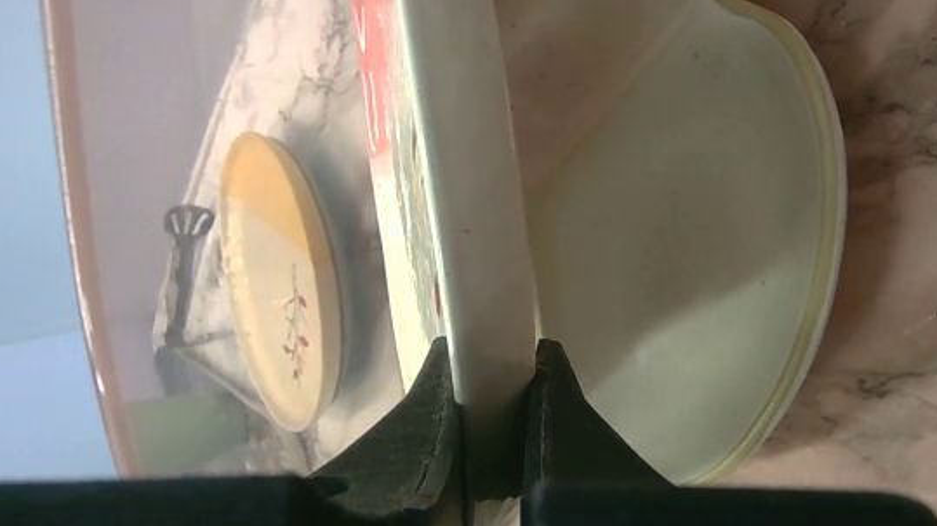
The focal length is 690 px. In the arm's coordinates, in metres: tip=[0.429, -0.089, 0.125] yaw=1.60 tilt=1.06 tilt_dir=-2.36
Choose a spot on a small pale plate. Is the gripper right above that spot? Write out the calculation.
Small pale plate: at (279, 264)
Where the gripper would land: (775, 288)
Offset right in the picture ≈ -0.340 m
Offset up in the picture ≈ -0.031 m (measured in the arm's xy plane; from this camera angle, the point appears above the landing spot)
Picture right, in the arm's axes = (cos(yaw), sin(yaw)) = (cos(1.60), sin(1.60)) = (-0.029, 1.000)
Picture up, in the arm's axes = (-sin(yaw), cos(yaw)) = (-1.000, -0.029)
Move = offset right × picture right + offset up × picture up = -0.340 × (-0.029, 1.000) + (-0.031) × (-1.000, -0.029) = (0.041, -0.339) m
New position = tip + move = (0.429, -0.089) + (0.041, -0.339) = (0.470, -0.428) m
Length of the move = √(0.041² + (-0.339)²) = 0.341 m
Lined up (within 0.02 m)? 0.341 ≥ 0.02, so no
